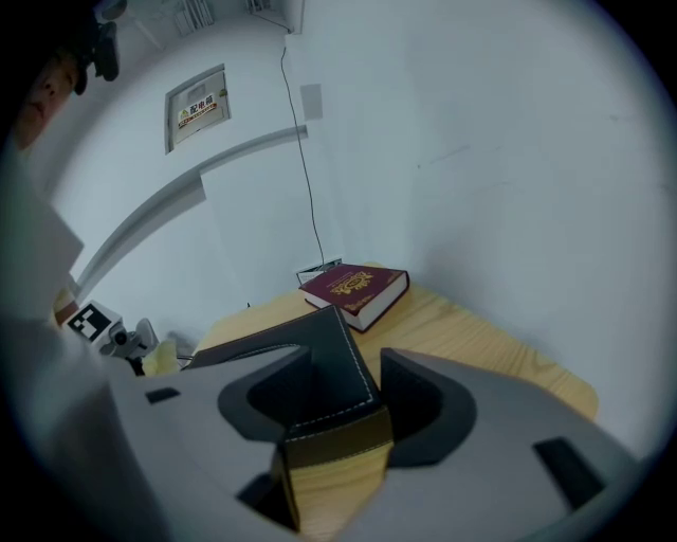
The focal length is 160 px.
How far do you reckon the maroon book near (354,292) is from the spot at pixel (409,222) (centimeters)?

About 24.3 centimeters

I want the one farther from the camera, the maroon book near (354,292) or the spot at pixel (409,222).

The spot at pixel (409,222)

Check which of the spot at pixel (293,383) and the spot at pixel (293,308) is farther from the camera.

The spot at pixel (293,308)

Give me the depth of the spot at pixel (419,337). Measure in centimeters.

About 21.4 centimeters

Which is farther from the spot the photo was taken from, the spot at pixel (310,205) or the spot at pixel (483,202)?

The spot at pixel (310,205)

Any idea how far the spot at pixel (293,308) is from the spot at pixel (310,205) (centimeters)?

About 65.5 centimeters

